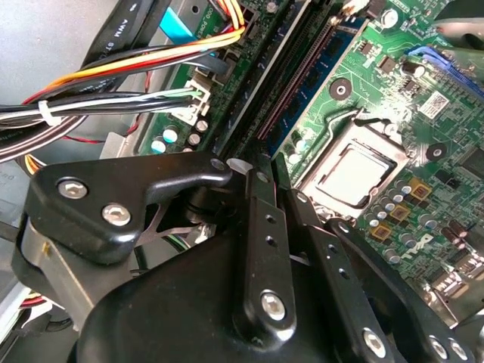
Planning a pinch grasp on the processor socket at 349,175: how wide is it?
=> approx. 5.5 centimeters
